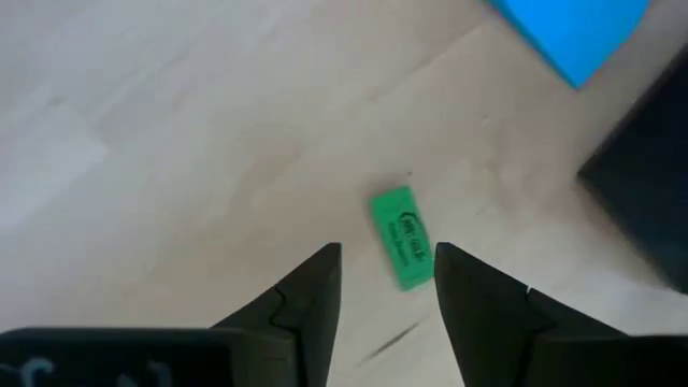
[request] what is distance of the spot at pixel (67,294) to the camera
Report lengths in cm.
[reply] 13.5cm
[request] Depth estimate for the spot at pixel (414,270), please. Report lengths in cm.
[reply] 16.3cm
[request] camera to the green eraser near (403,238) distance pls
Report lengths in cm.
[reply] 16.0cm
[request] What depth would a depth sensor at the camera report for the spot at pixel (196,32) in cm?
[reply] 13.7cm
